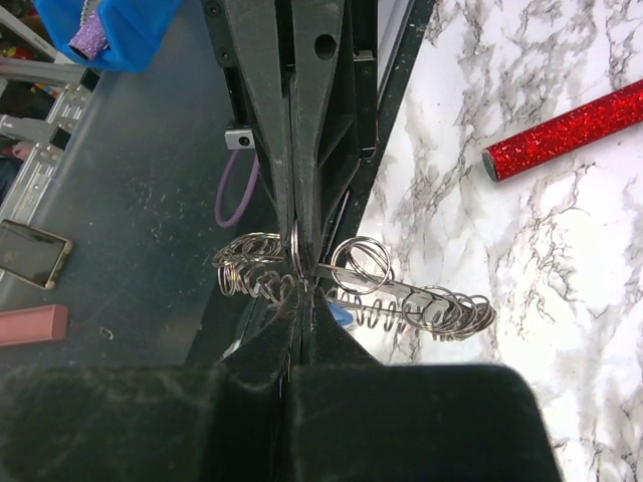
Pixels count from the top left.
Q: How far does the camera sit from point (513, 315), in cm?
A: It's roughly 38.7 cm from the lens.
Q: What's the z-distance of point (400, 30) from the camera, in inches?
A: Depth: 20.9 in.
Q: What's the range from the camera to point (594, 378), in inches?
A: Point (594, 378) sits about 13.9 in away.
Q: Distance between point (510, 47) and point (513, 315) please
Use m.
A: roughly 0.320 m
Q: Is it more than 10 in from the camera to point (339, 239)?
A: Yes.
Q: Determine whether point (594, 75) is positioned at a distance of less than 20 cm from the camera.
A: No.
